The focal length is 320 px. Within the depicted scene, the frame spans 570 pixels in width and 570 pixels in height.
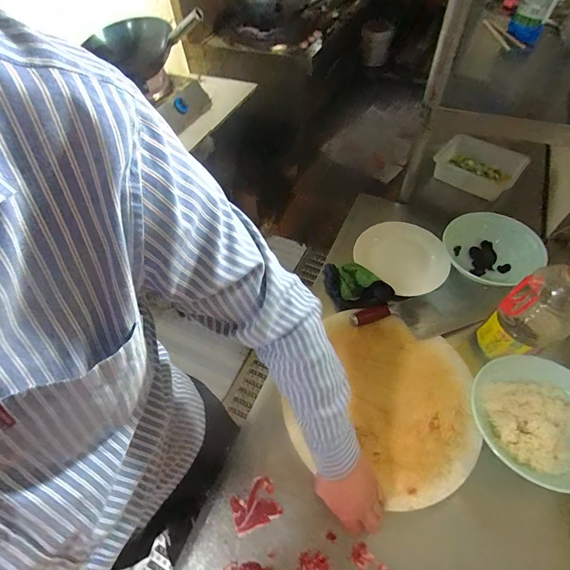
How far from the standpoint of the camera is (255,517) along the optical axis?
567mm

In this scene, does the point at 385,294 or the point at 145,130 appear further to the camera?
the point at 385,294

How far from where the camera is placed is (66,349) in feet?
0.713

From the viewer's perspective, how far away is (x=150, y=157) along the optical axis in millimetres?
208

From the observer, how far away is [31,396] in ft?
0.671

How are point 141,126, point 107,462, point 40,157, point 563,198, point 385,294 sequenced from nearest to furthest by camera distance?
point 40,157, point 141,126, point 107,462, point 385,294, point 563,198

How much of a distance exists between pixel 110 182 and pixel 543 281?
0.649 m

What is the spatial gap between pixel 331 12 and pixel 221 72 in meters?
0.665

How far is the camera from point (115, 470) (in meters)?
0.307

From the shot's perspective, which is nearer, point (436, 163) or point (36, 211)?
point (36, 211)

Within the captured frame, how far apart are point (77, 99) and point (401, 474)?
67.3cm

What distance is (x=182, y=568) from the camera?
54.3 centimetres

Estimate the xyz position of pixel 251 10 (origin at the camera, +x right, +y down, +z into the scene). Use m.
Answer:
(-0.172, -1.418, 1.659)

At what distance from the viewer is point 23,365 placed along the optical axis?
20.0 cm

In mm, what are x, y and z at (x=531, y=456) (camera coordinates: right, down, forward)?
(428, 299, 558)

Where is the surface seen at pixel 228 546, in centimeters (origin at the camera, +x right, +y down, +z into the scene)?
(-9.7, 44.7, 55.0)

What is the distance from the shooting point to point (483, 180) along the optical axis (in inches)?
46.43

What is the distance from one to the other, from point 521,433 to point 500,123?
675 mm

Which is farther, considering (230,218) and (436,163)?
(436,163)

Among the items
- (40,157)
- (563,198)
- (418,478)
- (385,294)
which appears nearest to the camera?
(40,157)

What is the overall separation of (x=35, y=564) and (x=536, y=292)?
74.3 centimetres

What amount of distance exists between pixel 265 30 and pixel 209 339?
154.7 centimetres

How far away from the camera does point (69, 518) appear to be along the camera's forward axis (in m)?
0.274
